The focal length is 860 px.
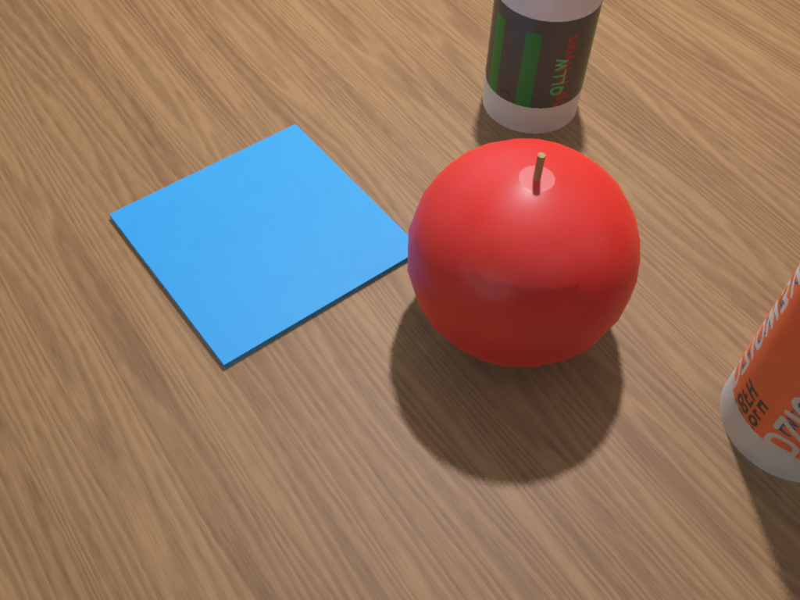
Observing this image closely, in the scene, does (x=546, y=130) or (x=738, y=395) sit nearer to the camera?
(x=738, y=395)

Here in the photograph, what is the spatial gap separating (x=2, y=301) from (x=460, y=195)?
186 mm

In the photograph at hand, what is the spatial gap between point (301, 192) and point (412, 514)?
15.1cm

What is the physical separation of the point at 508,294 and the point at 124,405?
0.144 meters

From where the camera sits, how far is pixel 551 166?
0.280 m

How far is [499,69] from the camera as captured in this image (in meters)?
0.381

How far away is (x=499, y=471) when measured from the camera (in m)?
0.297

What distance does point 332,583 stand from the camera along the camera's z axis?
273 millimetres

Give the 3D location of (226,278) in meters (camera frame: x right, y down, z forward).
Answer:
(-0.068, -0.008, 0.341)

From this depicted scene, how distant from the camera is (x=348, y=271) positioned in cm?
34.4

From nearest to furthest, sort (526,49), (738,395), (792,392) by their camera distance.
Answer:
(792,392), (738,395), (526,49)

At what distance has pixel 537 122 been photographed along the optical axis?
393mm

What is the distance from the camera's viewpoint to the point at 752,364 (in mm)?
285

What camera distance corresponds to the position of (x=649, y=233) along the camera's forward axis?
1.191ft

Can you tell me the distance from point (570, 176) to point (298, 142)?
0.152 m

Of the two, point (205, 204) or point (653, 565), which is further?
point (205, 204)

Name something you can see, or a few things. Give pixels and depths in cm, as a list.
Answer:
- tile [262,241]: 35.3 cm

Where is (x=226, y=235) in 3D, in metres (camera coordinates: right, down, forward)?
(-0.071, -0.026, 0.354)
